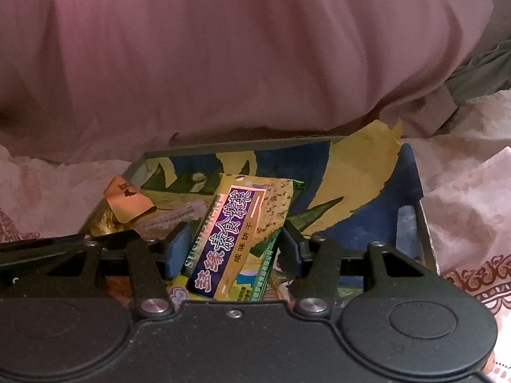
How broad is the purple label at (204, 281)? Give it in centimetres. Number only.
1.4

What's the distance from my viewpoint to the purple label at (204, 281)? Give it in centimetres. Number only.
11.5

